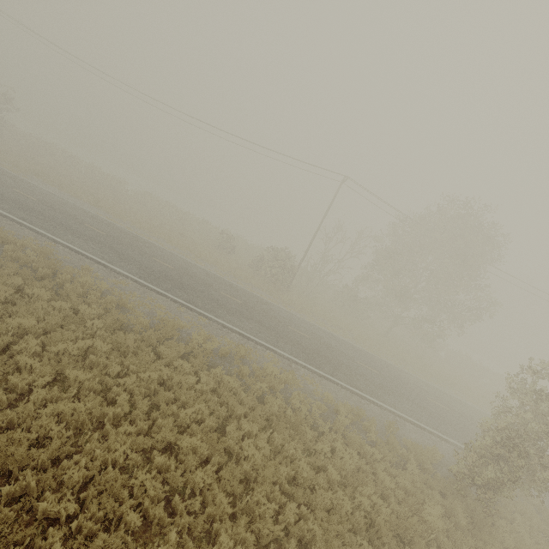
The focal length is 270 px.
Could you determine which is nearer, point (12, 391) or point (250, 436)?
point (12, 391)

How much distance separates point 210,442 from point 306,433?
4044 mm

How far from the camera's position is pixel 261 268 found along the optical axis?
28.4 m

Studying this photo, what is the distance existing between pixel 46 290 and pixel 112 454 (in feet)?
23.5

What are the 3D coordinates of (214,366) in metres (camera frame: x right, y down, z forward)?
(-2.43, 3.71, 11.03)

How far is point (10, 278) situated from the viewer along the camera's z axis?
9820 mm

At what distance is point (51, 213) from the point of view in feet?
56.1

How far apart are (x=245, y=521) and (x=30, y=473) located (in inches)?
170

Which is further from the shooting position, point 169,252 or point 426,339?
point 426,339

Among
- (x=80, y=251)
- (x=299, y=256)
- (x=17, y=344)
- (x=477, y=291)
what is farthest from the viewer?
(x=299, y=256)

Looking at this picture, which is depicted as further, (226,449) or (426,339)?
(426,339)

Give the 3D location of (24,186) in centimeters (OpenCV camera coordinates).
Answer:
(-1761, -619, 1933)

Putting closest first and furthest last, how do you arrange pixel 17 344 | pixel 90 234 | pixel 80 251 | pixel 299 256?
pixel 17 344 → pixel 80 251 → pixel 90 234 → pixel 299 256

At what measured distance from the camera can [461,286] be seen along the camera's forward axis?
21.2 metres

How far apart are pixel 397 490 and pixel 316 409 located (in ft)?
11.7

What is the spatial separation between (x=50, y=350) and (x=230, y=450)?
595cm

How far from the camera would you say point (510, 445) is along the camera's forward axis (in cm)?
937

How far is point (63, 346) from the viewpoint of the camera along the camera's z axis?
7.92 meters

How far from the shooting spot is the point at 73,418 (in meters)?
6.40

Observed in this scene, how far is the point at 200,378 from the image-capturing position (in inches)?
402
